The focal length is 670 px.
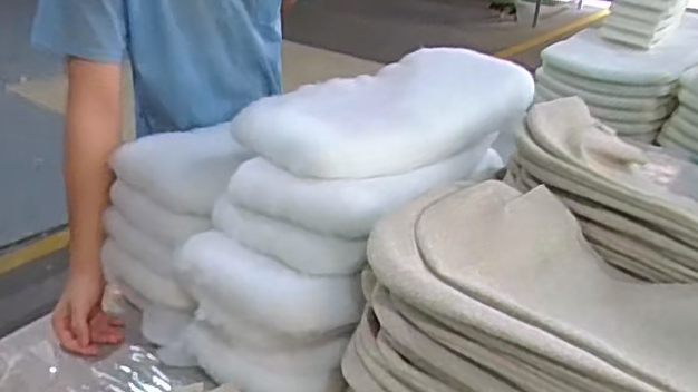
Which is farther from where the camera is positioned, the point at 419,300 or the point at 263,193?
the point at 263,193

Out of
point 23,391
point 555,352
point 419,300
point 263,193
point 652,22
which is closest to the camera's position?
point 555,352

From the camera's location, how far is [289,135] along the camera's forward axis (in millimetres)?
876

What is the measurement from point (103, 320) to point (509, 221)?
0.65 meters

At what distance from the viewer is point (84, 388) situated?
3.107ft

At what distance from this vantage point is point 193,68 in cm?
107.5

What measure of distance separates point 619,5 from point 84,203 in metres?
1.91

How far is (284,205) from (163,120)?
0.40 meters

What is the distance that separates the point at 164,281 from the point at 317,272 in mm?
277

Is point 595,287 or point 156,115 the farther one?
point 156,115

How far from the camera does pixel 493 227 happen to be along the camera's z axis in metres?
0.79

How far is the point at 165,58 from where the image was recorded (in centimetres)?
105.1

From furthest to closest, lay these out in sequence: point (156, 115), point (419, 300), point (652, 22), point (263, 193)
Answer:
1. point (652, 22)
2. point (156, 115)
3. point (263, 193)
4. point (419, 300)

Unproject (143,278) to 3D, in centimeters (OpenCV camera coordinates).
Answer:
(-30.3, 12.3, 99.4)

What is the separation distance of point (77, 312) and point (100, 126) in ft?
0.92

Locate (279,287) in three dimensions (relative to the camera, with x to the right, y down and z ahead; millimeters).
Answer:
(-79, 105, 768)

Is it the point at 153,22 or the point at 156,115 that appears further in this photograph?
the point at 156,115

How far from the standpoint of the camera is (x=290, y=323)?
768 mm

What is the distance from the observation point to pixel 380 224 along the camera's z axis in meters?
0.73

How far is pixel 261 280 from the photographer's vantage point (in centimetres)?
77.0

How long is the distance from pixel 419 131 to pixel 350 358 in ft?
1.14

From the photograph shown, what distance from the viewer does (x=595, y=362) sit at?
57.3 cm

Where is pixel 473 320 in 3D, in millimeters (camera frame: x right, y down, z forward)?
(115, 115, 622)
